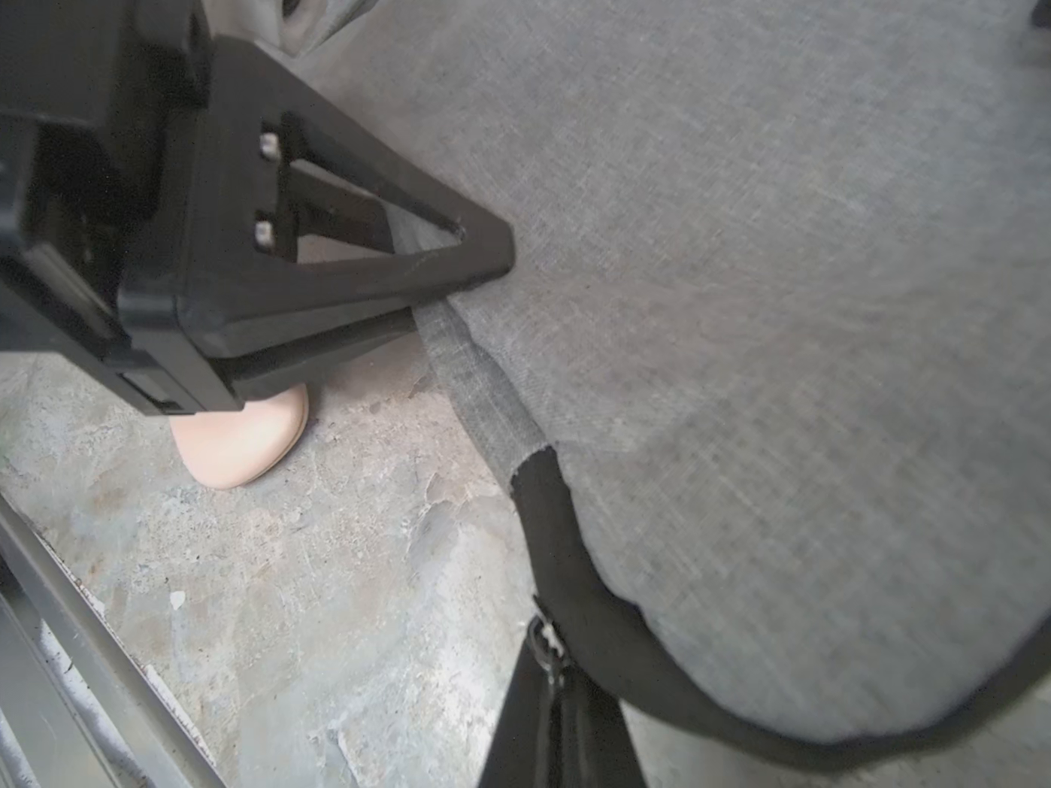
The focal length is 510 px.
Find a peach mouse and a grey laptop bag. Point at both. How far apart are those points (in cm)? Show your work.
Peach mouse: at (240, 440), depth ≈ 19.1 cm
Grey laptop bag: at (832, 275), depth ≈ 10.3 cm
Difference across the image ≈ 18.3 cm
Depth difference = 19.1 - 10.3 = 8.8 cm
Straight-line distance = √(difference across the image² + depth difference²) = √(18.3² + 8.8²) = 20.3 cm
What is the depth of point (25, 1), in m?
0.091
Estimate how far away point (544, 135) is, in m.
0.157
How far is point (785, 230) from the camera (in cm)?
11.3
